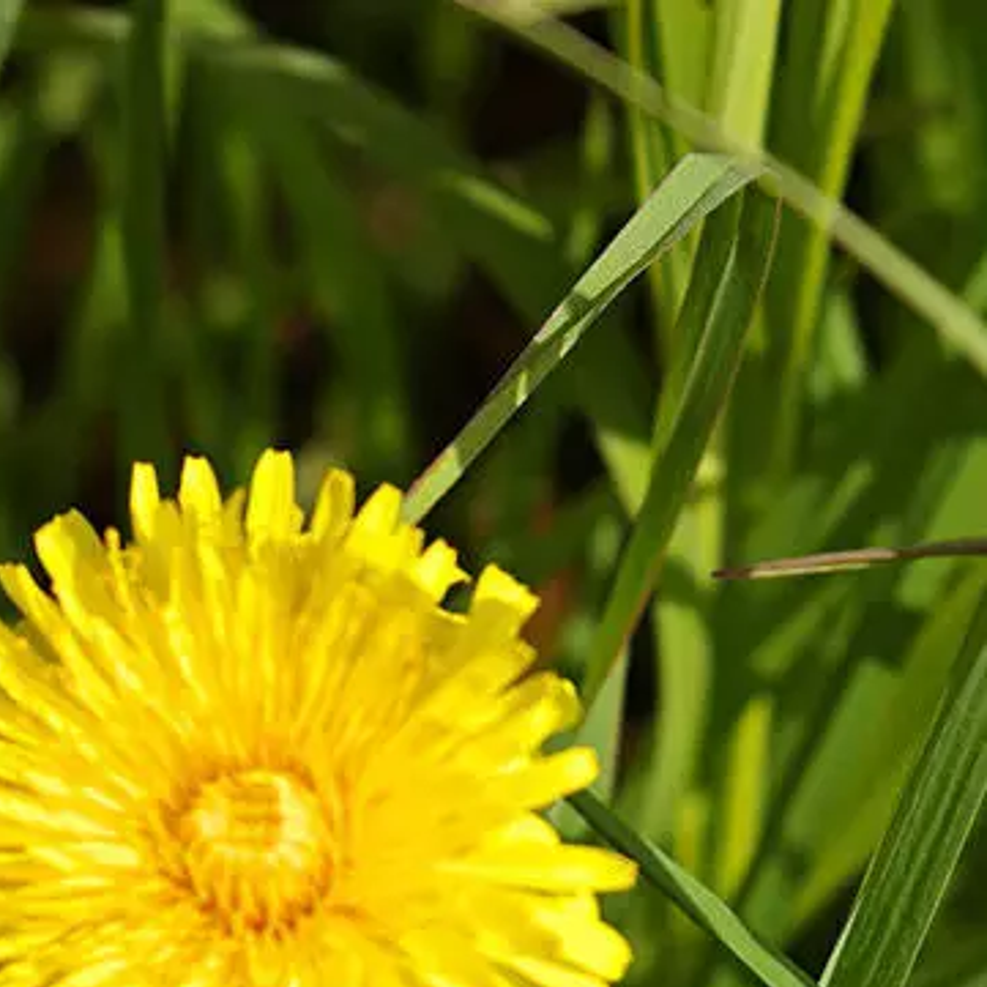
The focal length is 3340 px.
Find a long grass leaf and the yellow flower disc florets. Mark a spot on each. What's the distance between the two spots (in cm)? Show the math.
Long grass leaf: pixel (583, 310), depth ≈ 18.0 cm
Yellow flower disc florets: pixel (252, 848), depth ≈ 16.4 cm
Difference in the image plane ≈ 3.4 cm
Depth difference = 18.0 − 16.4 = 1.6 cm
Total distance = √(difference in the image plane² + depth difference²) = √(3.4² + 1.6²) = 3.8 cm
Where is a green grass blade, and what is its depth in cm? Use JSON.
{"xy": [687, 408], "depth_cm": 18.5}
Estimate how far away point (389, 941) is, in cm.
16.3
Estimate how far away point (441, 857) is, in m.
0.162
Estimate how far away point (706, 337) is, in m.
0.184
